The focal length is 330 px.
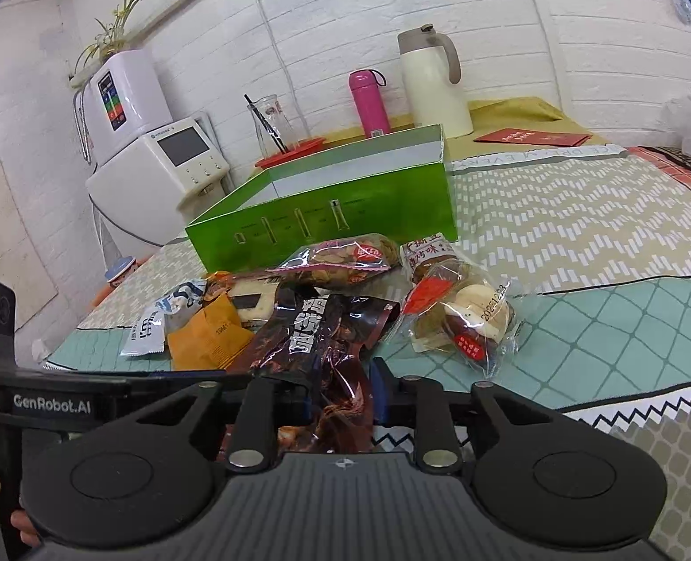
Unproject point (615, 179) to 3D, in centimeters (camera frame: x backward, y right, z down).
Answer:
(-26.2, 29.8, -11.2)

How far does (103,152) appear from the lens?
76.8 centimetres

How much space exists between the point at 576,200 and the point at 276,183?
0.421 m

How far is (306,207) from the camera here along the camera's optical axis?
0.279 m

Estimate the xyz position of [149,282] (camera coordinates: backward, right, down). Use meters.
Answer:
(-0.449, -0.303, 0.002)

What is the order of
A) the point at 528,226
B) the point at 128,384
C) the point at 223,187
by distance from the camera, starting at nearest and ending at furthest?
the point at 128,384, the point at 528,226, the point at 223,187

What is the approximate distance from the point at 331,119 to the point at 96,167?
0.826 meters

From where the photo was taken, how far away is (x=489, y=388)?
8.7cm

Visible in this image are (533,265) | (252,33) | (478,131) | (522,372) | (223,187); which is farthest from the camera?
(223,187)

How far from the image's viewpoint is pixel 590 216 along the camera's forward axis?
22.4cm

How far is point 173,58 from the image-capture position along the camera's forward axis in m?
0.760

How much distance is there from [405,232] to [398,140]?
0.210 meters

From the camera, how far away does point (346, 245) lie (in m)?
0.220

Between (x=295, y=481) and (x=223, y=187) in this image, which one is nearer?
(x=295, y=481)

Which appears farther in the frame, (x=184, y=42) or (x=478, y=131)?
(x=184, y=42)

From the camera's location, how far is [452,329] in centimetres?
14.8

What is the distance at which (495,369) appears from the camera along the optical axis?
0.482 feet

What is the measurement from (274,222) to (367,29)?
657 mm

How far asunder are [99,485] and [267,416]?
0.139 feet

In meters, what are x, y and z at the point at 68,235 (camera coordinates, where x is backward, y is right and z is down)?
(-0.840, -0.957, -0.156)

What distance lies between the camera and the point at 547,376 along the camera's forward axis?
0.131 metres

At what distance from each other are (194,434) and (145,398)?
0.057m
